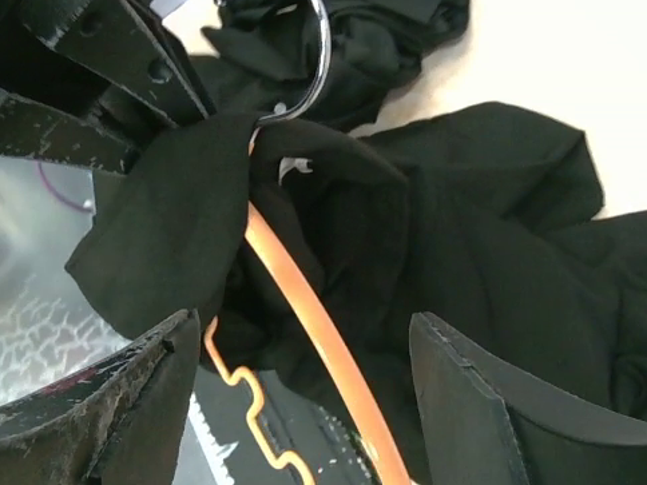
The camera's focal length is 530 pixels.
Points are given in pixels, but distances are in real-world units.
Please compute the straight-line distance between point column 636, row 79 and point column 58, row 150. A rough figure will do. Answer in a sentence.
That's roughly 533mm.

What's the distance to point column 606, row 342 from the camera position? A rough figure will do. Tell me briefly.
Depth: 406mm.

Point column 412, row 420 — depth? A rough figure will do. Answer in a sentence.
Its depth is about 431mm.

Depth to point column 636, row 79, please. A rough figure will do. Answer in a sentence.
It's roughly 503mm from the lens.

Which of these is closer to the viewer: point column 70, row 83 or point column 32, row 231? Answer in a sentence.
Point column 70, row 83 is in front.

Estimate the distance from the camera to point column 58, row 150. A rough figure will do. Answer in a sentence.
The camera is 156mm from point column 58, row 150.

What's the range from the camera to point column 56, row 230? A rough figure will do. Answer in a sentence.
I'd estimate 649mm.

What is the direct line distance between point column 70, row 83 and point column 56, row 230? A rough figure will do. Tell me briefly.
557mm

